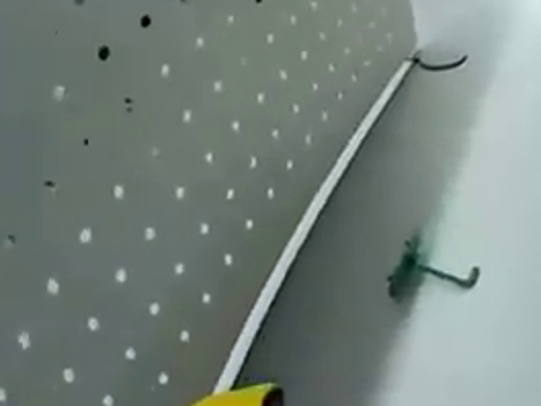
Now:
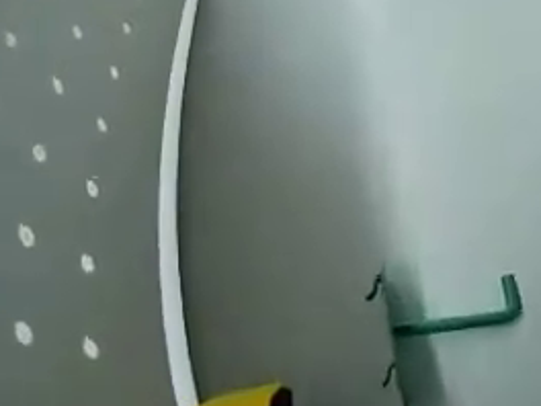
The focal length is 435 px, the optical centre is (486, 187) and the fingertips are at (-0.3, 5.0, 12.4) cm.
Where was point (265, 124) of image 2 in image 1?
[402, 164]
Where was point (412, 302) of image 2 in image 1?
[426, 255]
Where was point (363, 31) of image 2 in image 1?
[478, 141]
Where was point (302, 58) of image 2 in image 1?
[438, 142]
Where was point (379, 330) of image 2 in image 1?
[402, 258]
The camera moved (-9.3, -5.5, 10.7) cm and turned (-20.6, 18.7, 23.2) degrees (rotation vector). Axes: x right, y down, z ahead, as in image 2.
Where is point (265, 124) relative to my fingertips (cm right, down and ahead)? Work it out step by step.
Match in image 1: (402, 164)
Lens distortion: too large to triangulate
Depth by eye ≈ 16.2 cm
Right of the camera ≈ -9.1 cm
Down from the camera ≈ -2.6 cm
Offset = (right, down, depth) − fingertips = (-9.1, -2.6, 16.2) − (-0.3, 5.0, 12.4) = (-8.8, -7.6, 3.8) cm
If I closed now, would that point be between the fingertips? no
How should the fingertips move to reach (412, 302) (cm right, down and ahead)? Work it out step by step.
Match in image 1: (426, 255)
Lens distortion: small
Without the rotation = (426, 255) rotated by (20.6, -18.7, -23.2) degrees = (275, 150)
Disparity in y = 150 − 302 = -152 px
Pixels from centre = 150 − 187 = -37 px
Depth = (focal length × move down − pixels from centre × move ahead) ÷ disparity = (435 × (-5.5) − (-37) × 10.7) ÷ (-152) = (-2392.5 − (-395.9)) ÷ (-152) = -1996.6 ÷ (-152) = 13.1 cm
Right of the camera ≈ -2.3 cm
Down from the camera ≈ 3.6 cm
Offset = (right, down, depth) − fingertips = (-2.3, 3.6, 13.1) − (-0.3, 5.0, 12.4) = (-2.0, -1.4, 0.7) cm
If I closed now, would that point be between the fingertips? maybe
